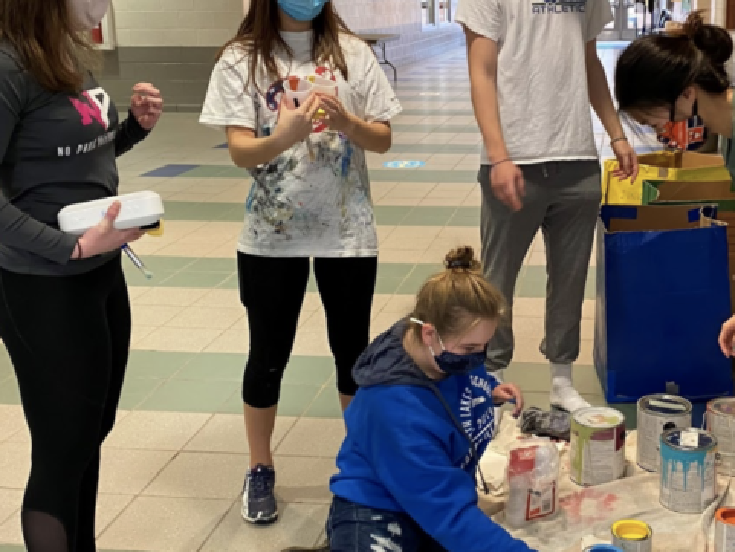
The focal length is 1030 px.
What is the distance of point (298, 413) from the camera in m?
3.50

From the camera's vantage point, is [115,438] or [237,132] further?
[115,438]

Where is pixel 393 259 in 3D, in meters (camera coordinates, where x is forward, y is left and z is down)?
(5.32, -0.14, -0.09)

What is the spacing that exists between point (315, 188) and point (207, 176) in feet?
18.1

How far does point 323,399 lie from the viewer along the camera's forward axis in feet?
11.8

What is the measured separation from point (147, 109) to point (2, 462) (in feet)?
4.69

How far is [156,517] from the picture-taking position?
9.41 feet

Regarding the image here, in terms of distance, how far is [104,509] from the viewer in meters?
2.93

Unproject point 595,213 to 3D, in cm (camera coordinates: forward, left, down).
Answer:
(316, -71, -20)

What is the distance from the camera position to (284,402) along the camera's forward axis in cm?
359

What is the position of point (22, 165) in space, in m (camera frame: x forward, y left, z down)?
(2.02, 0.64, -0.21)

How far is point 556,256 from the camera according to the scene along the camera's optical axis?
3.21 m

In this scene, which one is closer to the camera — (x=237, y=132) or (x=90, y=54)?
(x=90, y=54)

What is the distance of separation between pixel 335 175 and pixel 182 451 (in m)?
1.13

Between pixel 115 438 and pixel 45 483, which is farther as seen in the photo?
pixel 115 438

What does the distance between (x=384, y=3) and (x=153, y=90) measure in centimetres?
1617

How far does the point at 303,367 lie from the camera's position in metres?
3.93

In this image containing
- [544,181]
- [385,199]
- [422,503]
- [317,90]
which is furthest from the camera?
[385,199]

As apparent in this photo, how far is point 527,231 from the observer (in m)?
3.12

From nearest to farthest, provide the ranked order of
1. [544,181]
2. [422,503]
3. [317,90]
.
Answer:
[422,503]
[317,90]
[544,181]

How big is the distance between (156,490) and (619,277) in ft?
5.10

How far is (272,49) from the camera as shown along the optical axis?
8.46 feet

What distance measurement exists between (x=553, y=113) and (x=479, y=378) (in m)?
1.08
